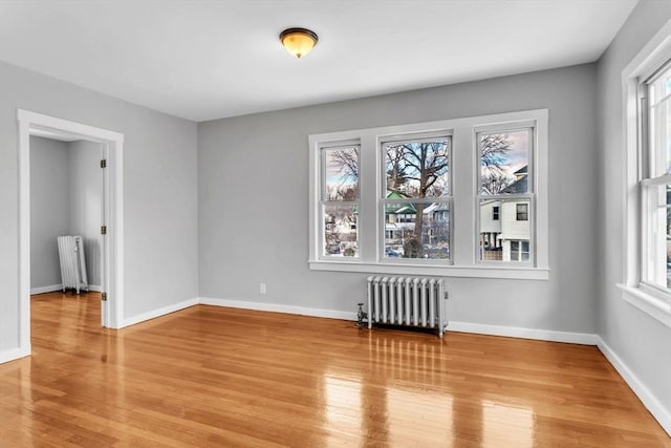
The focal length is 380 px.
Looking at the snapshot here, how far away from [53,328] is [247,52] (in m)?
3.79

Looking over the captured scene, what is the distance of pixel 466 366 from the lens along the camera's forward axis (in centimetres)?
315

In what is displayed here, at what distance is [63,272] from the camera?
650 centimetres

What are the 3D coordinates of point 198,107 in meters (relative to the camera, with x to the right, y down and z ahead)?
(-1.75, -1.49, 4.83)

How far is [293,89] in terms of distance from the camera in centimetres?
423

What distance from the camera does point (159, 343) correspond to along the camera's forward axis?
150 inches

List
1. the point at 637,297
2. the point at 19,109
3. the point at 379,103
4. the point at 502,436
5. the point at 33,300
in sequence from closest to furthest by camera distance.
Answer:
the point at 502,436
the point at 637,297
the point at 19,109
the point at 379,103
the point at 33,300

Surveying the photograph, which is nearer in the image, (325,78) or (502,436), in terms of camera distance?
(502,436)

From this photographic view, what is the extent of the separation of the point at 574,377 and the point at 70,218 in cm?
784

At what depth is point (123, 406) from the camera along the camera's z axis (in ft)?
8.21

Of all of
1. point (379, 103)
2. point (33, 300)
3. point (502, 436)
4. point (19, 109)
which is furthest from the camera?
point (33, 300)

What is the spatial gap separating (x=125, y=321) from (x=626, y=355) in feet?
16.2

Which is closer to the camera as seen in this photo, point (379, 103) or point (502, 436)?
point (502, 436)

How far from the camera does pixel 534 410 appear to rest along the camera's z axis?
95.1 inches

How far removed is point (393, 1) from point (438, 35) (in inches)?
24.2

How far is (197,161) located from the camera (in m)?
5.56

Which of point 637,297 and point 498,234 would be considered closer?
point 637,297

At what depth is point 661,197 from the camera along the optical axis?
8.39 ft

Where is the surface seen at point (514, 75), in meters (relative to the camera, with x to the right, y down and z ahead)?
(1.83, -1.52, 3.87)

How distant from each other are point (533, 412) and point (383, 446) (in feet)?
3.45

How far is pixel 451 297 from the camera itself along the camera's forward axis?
416 centimetres

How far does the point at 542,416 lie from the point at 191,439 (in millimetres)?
2117

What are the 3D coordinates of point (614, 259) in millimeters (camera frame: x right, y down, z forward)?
(2301, 294, 3109)
